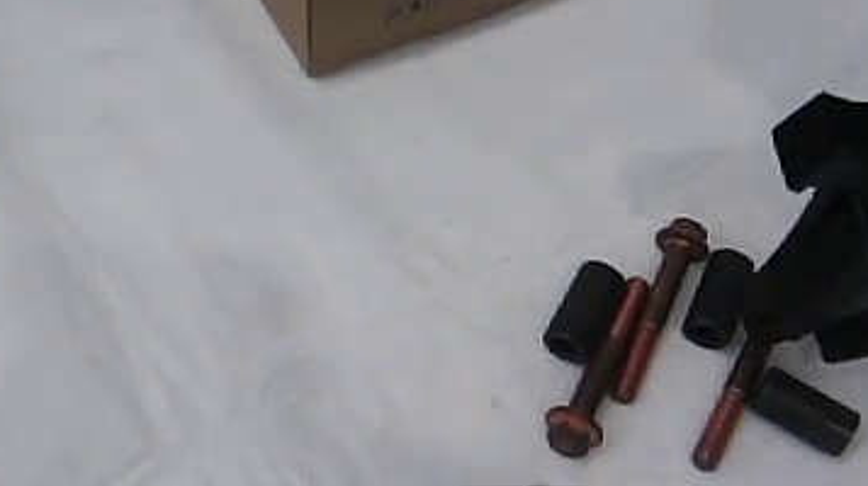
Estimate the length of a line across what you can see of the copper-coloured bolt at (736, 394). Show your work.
Physical span ≈ 5.1 cm
Edges: (702, 470), (761, 342)
Apparent span = sqrt((761 - 702)^2 + (470 - 342)^2) = 141 px
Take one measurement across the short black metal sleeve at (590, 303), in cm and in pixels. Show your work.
Physical span ≈ 3.6 cm
Edges: (563, 357), (609, 266)
Apparent span = sqrt((609 - 563)^2 + (357 - 266)^2) = 102 px
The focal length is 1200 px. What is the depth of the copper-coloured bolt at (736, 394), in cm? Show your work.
Depth = focal length * physical span / apparent span = 1200 * 5.1 / 141 = 43.4 cm
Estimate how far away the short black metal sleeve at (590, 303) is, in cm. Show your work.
Depth = focal length * physical span / apparent span = 1200 * 3.6 / 102 = 42.4 cm
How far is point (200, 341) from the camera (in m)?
0.405
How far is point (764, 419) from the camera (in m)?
0.425
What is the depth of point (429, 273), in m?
0.431
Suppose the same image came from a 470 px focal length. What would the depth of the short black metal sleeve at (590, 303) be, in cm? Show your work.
Depth = focal length * physical span / apparent span = 470 * 3.6 / 102 = 16.6 cm
